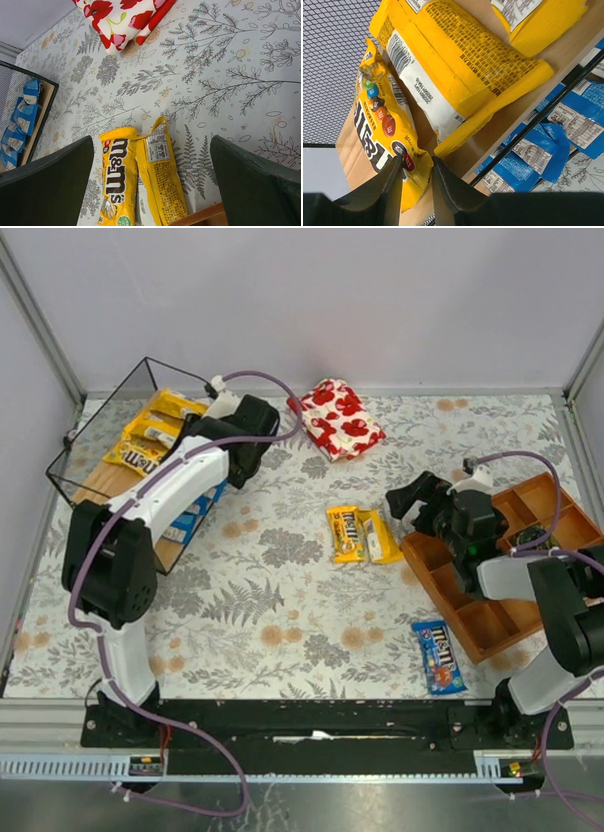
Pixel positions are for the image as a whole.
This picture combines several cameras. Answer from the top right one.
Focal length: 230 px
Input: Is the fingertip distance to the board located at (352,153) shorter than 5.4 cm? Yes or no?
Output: no
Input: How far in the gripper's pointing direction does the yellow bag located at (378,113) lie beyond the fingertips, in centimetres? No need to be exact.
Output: That'd be 2 cm.
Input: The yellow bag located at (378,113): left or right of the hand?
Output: Left!
